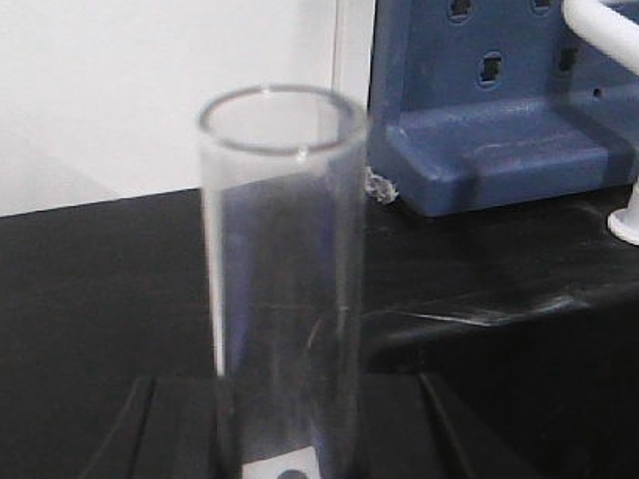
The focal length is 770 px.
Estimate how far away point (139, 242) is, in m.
0.559
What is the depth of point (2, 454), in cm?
40.0
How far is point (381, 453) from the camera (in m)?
0.095
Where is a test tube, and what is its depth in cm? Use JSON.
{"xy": [283, 149], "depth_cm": 8.5}
